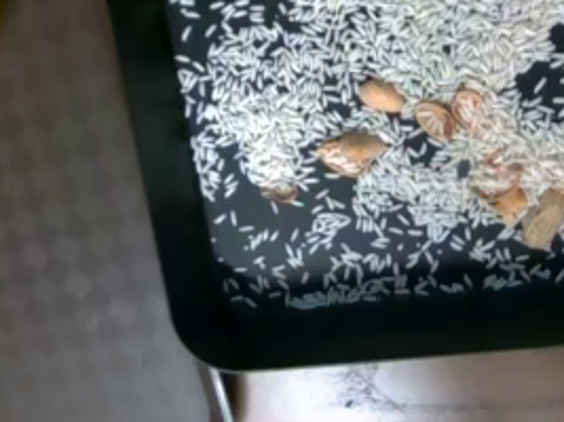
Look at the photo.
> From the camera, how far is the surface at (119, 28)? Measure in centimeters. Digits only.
28.3
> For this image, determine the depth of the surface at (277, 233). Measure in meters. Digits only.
0.304
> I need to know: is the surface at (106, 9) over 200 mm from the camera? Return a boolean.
true
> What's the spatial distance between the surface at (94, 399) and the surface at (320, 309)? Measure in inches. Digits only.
4.9
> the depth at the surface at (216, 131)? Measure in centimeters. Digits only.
29.7
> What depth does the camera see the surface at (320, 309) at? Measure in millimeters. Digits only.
309
